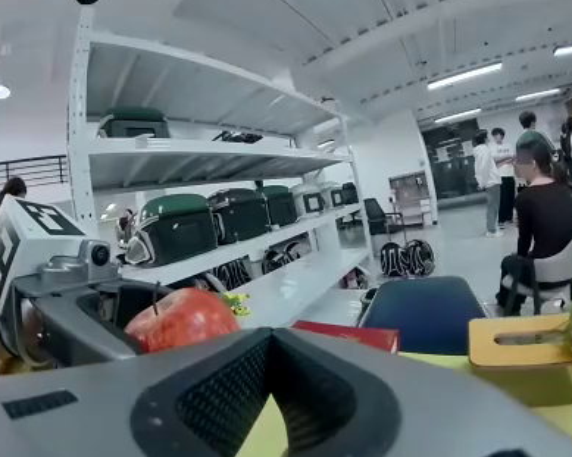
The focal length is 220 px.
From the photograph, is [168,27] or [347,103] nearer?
[168,27]

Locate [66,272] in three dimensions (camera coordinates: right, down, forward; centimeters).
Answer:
(-15.8, 3.4, 11.8)

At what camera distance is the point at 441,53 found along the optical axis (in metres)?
2.25

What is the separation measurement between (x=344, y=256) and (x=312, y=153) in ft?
3.26

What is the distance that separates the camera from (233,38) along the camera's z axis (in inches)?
64.72

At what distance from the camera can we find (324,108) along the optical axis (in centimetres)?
167.1

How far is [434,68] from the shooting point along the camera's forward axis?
2.89 meters

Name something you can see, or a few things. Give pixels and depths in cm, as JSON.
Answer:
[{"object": "apple", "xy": [181, 319], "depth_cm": 10.9}]

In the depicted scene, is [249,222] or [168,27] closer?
[249,222]

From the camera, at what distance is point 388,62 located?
270.1 cm

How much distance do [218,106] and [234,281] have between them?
6.441 feet

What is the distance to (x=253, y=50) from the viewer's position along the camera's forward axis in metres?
1.85

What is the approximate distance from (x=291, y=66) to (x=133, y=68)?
86.82 inches

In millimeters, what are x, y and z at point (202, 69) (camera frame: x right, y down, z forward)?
(-385, -747, 859)

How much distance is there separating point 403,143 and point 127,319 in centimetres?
592.5

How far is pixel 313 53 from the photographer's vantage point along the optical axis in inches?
92.21

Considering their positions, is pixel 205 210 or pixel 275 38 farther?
pixel 275 38

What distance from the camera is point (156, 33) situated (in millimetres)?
1235
